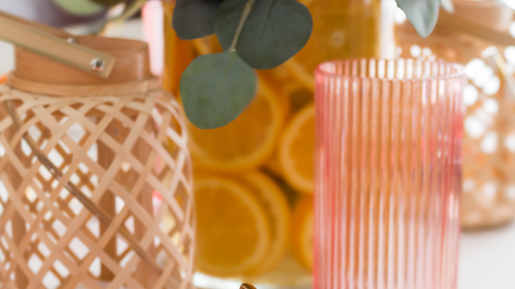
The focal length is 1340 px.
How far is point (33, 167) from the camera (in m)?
0.737
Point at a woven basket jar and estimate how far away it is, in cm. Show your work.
Location: (487, 103)
Edge pixels: (472, 1), (504, 222)
Span in the image = sqrt((504 - 472)^2 + (222 - 1)^2) = 223 px
Actual span ≈ 17.0 cm
Distance = focal length * actual span / span in the image = 1340 * 17.0 / 223 = 102.2 cm
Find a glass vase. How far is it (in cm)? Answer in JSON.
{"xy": [272, 146], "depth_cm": 83.2}
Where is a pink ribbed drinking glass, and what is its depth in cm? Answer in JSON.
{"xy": [387, 196], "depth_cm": 75.9}
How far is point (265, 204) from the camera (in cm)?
84.0
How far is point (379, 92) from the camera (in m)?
0.746
